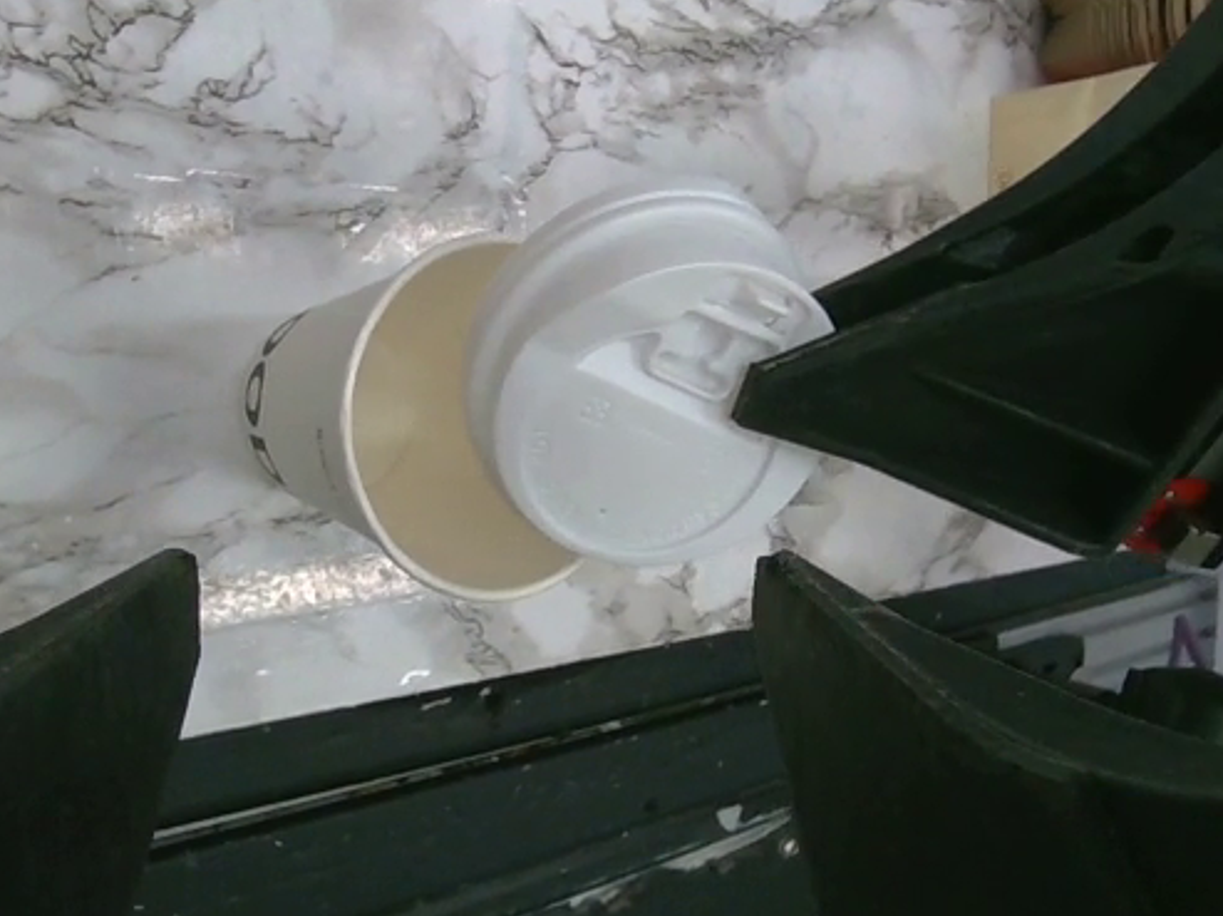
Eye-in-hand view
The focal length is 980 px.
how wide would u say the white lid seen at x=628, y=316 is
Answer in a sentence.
The estimated width of the white lid seen at x=628, y=316 is 0.076 m.
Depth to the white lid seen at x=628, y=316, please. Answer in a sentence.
The distance between the camera and the white lid seen at x=628, y=316 comes out to 0.192 m.
